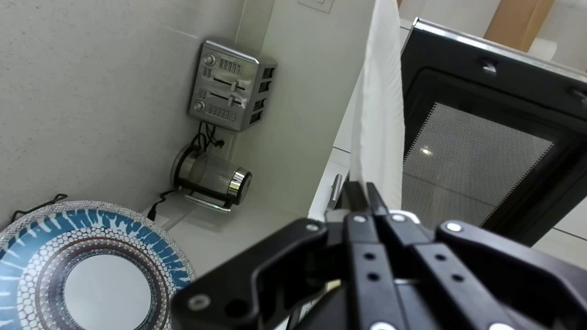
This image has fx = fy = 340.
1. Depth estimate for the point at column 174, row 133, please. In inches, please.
42.5 inches
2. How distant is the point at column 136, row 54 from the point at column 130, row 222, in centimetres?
39.0 centimetres
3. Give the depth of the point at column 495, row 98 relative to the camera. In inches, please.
14.0 inches
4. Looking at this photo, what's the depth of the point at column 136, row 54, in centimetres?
76.1 centimetres
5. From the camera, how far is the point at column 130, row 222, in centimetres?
80.1 centimetres
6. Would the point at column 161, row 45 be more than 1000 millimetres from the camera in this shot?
no
